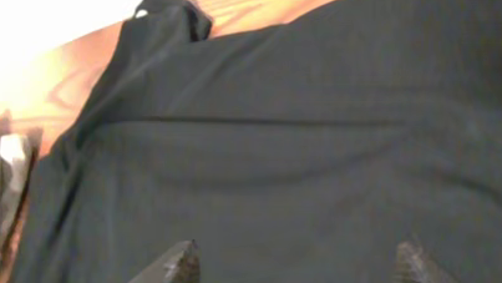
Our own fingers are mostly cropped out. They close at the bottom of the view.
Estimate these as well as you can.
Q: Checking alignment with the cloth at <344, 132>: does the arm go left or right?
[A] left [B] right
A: B
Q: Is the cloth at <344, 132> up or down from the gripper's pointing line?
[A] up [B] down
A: B
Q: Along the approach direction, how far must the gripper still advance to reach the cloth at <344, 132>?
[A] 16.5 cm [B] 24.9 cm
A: B
